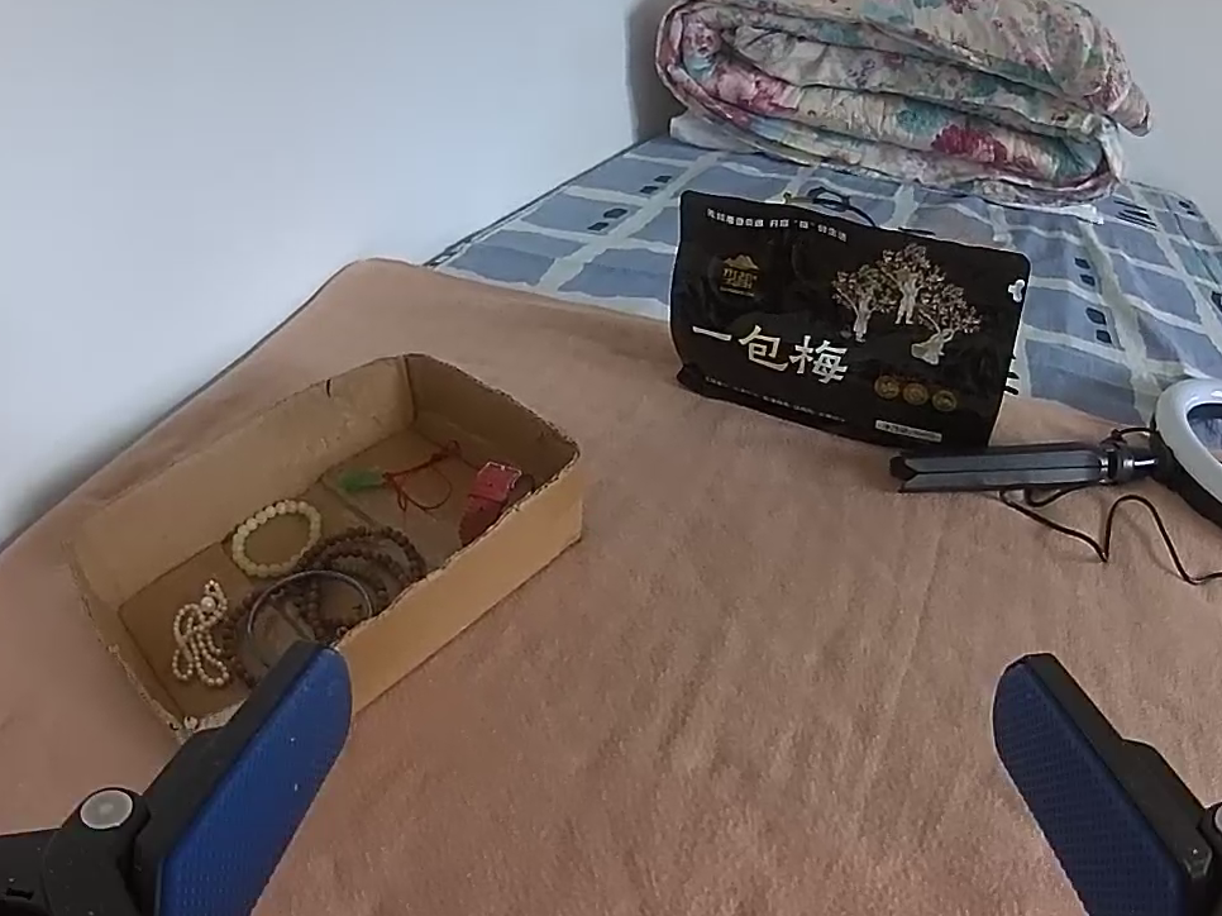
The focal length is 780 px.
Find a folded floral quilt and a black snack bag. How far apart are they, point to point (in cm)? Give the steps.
Folded floral quilt: pixel (901, 75), depth ≈ 102.8 cm
Black snack bag: pixel (844, 347), depth ≈ 50.8 cm
Gap across the image ≈ 51.2 cm
Depth gap = 102.8 - 50.8 = 52.0 cm
Distance = √(gap across the image² + depth gap²) = √(51.2² + 52.0²) = 73.0 cm
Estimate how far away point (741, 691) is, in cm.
36.3
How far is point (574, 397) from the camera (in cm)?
56.7
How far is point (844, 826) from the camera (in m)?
0.302
